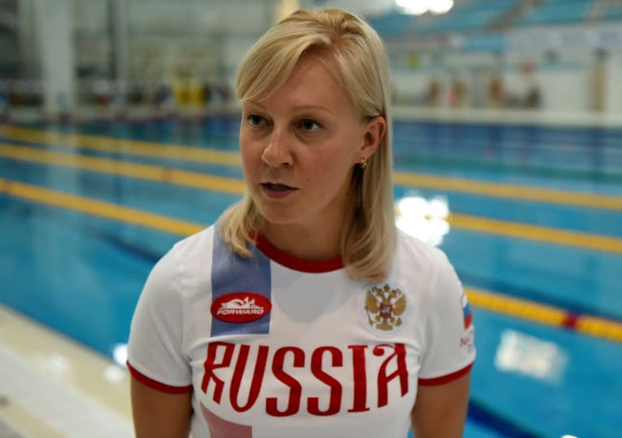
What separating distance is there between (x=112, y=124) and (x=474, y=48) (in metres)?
9.54

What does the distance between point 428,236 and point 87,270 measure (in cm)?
288

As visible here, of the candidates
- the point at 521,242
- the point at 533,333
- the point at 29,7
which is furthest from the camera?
the point at 29,7

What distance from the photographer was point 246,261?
1413 mm

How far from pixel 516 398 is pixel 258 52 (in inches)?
103

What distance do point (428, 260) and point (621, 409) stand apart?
2.27 m

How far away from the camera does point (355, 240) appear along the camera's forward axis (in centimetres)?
146

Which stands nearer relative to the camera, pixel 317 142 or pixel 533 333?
pixel 317 142

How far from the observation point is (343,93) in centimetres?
128

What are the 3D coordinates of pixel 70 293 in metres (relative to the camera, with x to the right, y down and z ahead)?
(-1.65, 0.51, 4.94)

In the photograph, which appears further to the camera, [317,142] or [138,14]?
[138,14]

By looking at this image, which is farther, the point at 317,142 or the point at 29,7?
the point at 29,7

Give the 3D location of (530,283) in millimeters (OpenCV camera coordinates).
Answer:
(1528, 452, 5012)

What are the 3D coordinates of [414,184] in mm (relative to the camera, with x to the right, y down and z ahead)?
(1298, -428, 9031)

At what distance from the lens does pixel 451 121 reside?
18219 mm

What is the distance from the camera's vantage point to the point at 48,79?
64.6ft

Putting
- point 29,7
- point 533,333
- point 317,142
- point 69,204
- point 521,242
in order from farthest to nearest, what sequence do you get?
1. point 29,7
2. point 69,204
3. point 521,242
4. point 533,333
5. point 317,142

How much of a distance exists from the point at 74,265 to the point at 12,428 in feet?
10.0

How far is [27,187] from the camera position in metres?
9.09

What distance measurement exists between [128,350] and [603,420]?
2.46m

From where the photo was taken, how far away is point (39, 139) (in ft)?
48.3

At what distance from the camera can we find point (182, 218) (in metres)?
7.21

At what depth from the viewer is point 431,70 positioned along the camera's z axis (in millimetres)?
21719
